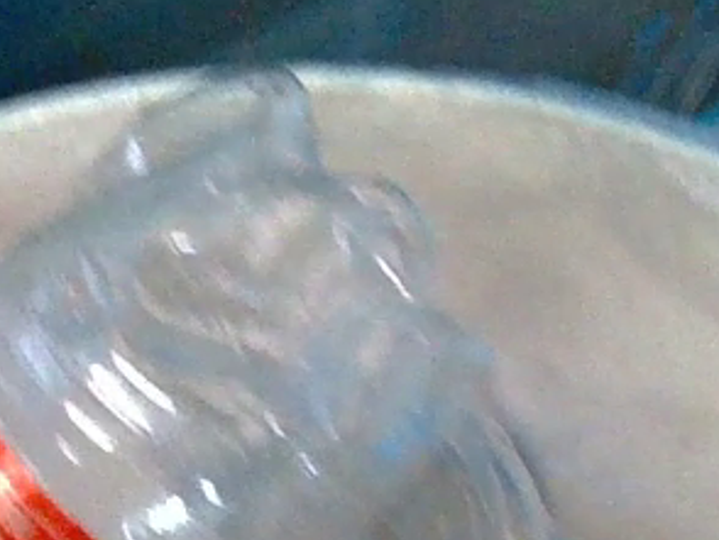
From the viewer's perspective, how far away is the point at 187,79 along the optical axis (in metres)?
0.137

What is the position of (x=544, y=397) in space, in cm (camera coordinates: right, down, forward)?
(3.9, 2.7, 20.1)

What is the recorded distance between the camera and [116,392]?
127 millimetres

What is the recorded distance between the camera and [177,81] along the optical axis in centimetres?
13.6

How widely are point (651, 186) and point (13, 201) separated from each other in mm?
96

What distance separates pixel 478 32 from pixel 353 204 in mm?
154

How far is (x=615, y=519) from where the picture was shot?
0.695 ft

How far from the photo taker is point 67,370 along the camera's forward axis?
12.4 centimetres

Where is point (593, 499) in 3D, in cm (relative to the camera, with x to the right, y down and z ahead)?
(5.3, 5.3, 21.3)

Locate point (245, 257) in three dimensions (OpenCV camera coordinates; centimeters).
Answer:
(-1.7, -0.2, 14.6)

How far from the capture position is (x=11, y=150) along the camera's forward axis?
131 mm

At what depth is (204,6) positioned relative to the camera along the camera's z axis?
0.654 feet

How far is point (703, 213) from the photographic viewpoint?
0.151 meters

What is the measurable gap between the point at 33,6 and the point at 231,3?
4.7 centimetres

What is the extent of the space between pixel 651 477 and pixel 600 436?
1.4 centimetres

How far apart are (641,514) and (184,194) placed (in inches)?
4.96

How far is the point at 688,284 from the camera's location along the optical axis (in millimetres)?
164
